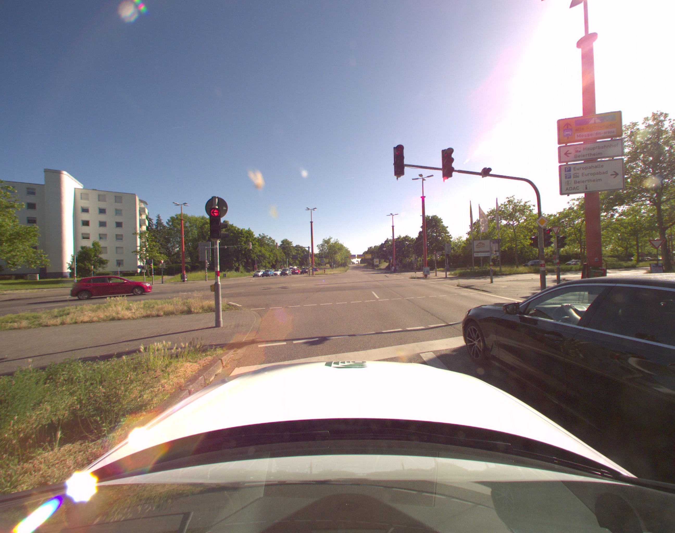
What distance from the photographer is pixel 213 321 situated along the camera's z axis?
7.63 meters

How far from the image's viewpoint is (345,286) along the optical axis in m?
20.0

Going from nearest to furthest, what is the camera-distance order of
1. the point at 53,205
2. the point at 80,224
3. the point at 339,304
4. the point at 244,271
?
the point at 339,304 < the point at 53,205 < the point at 80,224 < the point at 244,271

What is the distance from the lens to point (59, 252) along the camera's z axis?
157ft

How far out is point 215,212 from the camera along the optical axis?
664 centimetres

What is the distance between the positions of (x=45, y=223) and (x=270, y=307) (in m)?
69.1

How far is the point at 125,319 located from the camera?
27.9 feet

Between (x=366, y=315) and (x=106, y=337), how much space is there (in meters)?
6.71

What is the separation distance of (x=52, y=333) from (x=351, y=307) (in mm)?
8616

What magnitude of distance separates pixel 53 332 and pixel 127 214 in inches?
2555

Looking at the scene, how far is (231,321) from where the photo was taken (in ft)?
24.6

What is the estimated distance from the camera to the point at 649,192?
22.4m

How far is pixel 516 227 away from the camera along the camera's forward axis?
37147 mm

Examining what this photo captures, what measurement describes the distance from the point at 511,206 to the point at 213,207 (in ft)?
135

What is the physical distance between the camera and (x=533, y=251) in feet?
205

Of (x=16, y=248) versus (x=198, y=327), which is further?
(x=16, y=248)

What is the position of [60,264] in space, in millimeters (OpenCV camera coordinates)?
(-53435, -168, 47816)

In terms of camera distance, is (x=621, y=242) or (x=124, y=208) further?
(x=621, y=242)

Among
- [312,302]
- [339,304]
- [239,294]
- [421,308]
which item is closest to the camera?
[421,308]

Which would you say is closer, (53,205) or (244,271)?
(53,205)

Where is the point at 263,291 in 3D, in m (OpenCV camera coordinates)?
(-5.07, 1.73, 16.37)

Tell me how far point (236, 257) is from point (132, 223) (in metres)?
23.1

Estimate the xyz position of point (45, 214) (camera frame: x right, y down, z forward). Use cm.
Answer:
(-5530, -927, 4713)
